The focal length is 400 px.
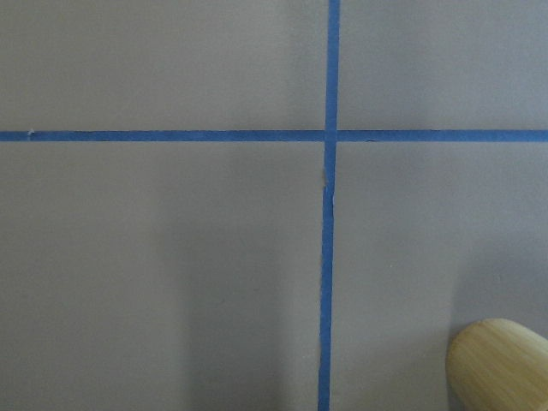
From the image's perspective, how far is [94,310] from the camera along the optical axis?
369 millimetres

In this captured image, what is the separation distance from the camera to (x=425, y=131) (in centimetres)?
34.1

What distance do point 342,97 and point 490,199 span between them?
15.3 centimetres

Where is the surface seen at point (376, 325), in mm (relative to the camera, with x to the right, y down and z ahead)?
(88, 106, 344)

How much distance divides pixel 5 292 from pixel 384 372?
14.20 inches

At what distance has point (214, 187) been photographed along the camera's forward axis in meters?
0.359

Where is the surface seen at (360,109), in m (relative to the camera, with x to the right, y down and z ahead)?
(0.075, -0.083, 0.347)

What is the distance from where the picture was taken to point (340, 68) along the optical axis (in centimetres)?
34.9

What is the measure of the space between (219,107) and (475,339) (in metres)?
0.290

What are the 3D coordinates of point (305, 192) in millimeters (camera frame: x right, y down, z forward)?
(27, -11, 351)

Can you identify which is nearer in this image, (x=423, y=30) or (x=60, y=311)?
(x=423, y=30)

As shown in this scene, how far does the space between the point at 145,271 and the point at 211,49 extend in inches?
8.37

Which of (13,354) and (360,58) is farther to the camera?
(13,354)

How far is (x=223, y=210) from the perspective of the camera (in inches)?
14.10

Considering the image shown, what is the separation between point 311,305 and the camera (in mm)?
350

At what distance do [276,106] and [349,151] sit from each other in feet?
0.253

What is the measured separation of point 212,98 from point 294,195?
0.115 m

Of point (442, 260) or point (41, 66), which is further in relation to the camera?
point (41, 66)

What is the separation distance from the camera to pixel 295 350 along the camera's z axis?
35.0 centimetres

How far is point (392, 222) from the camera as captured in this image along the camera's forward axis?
1.125 feet

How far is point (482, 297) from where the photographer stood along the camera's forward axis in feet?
1.099
